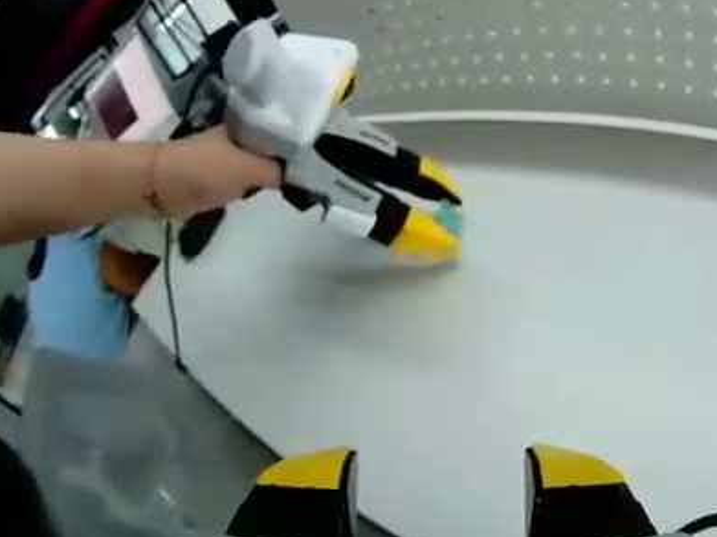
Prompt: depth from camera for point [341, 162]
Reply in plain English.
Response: Point [341, 162] appears at a camera distance of 28.5cm.

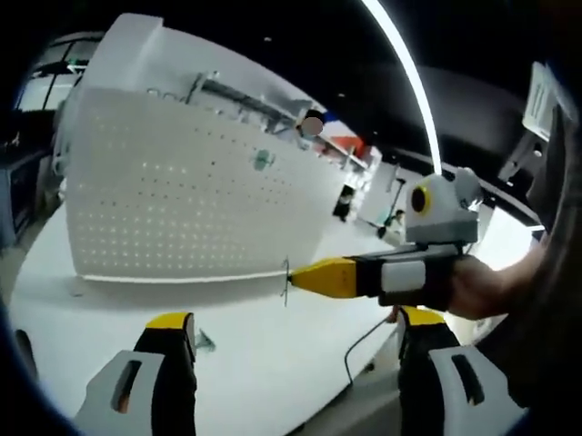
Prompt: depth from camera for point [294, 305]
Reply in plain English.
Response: Point [294, 305] appears at a camera distance of 47.9cm.

